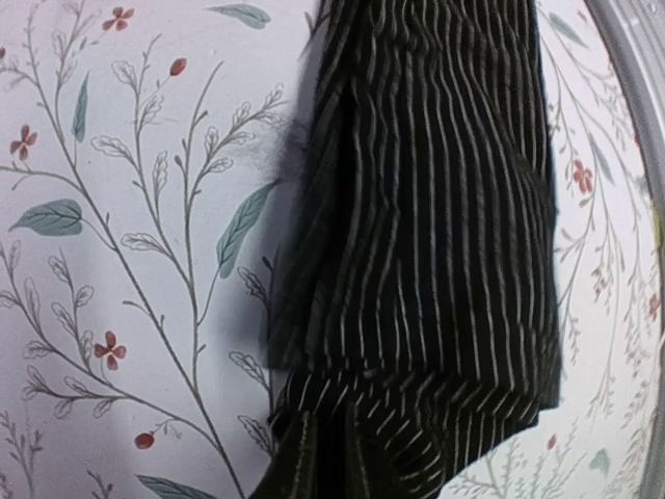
The front-to-back separation from point (166, 127) back to point (584, 120) is 0.032 meters.
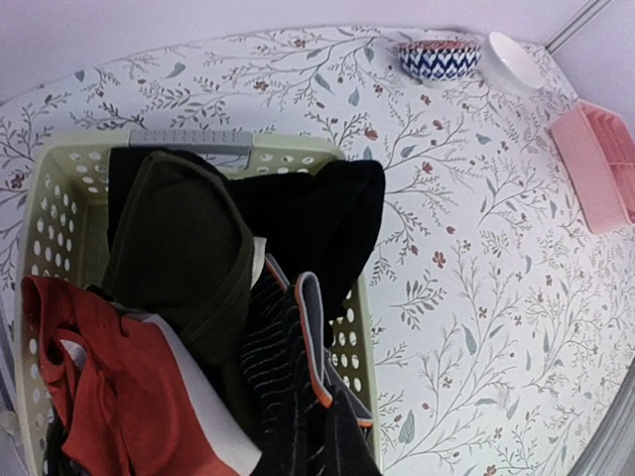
The front-to-back separation from point (349, 288) back to point (268, 116) is 0.120 meters.
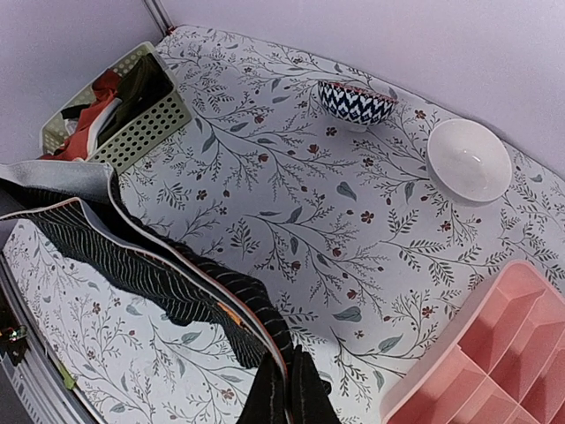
The front-to-back separation from point (467, 396) back to point (88, 325) is 0.160 meters.
